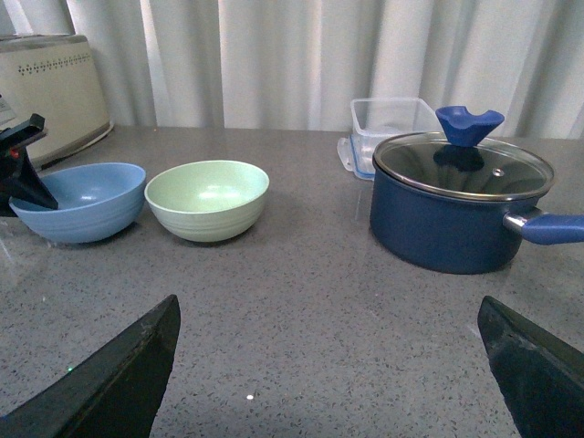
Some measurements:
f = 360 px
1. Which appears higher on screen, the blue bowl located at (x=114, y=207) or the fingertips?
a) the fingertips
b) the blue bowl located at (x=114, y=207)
b
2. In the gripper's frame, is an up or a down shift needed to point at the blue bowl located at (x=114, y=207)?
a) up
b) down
b
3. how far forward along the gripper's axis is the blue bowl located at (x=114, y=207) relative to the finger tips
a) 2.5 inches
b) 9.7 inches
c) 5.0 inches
b
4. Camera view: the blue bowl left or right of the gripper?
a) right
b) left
b
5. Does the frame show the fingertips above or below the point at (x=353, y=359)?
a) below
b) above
b
